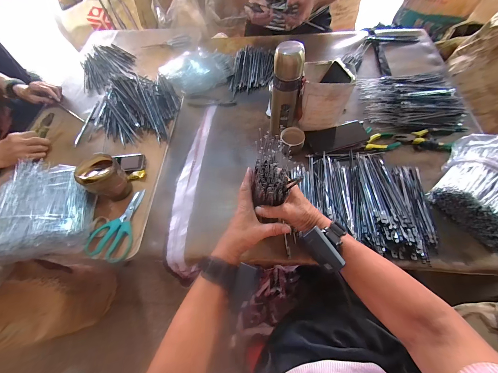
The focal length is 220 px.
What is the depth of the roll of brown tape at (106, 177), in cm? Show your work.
Edge pixels: (89, 158), (120, 200)
Physical span parallel to the image plane ~ 13.0 cm
Span in the image = sqrt((120 - 89)**2 + (200 - 158)**2) = 52 px
Distance = focal length * physical span / span in the image = 220 * 13.0 / 52 = 55.0 cm
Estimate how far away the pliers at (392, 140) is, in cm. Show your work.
Edge pixels: (366, 142), (410, 141)
Physical span parallel to the image plane ~ 11.9 cm
Span in the image = sqrt((410 - 366)**2 + (142 - 141)**2) = 44 px
Distance = focal length * physical span / span in the image = 220 * 11.9 / 44 = 59.5 cm
